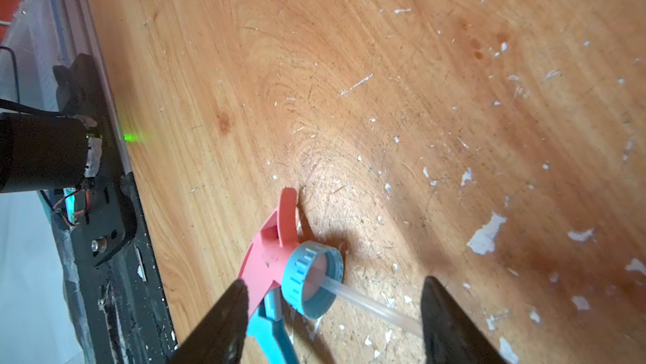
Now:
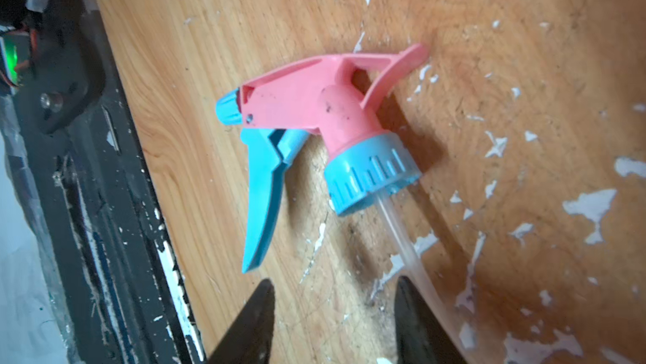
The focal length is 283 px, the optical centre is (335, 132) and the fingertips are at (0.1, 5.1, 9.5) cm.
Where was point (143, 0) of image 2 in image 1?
[162, 171]
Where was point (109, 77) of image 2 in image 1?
[139, 223]
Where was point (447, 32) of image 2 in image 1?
[351, 220]
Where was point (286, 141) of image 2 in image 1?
[268, 306]
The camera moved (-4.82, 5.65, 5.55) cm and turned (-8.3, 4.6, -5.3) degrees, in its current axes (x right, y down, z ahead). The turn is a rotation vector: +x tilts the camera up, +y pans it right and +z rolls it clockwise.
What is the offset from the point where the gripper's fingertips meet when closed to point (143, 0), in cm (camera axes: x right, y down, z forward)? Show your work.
In image 1: (162, 171)
Lens distortion: small, but non-square pixels can throw off triangulation
Estimated depth ≈ 16.9 cm
Right of the camera ≈ -11.5 cm
Down from the camera ≈ -7.3 cm
Offset = (right, down, depth) − fingertips = (-11.5, -7.3, 16.9) − (0.1, 5.1, 9.5) = (-11.6, -12.4, 7.4) cm
If I closed now, would that point be between the fingertips? no
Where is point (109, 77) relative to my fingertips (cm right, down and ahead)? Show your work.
In image 1: (139, 223)
Lens distortion: small, but non-square pixels can throw off triangulation
Estimated depth ≈ 18.7 cm
Right of the camera ≈ -15.0 cm
Down from the camera ≈ -3.4 cm
Offset = (right, down, depth) − fingertips = (-15.0, -3.4, 18.7) − (0.1, 5.1, 9.5) = (-15.1, -8.5, 9.2) cm
If I closed now, would that point be between the fingertips? no
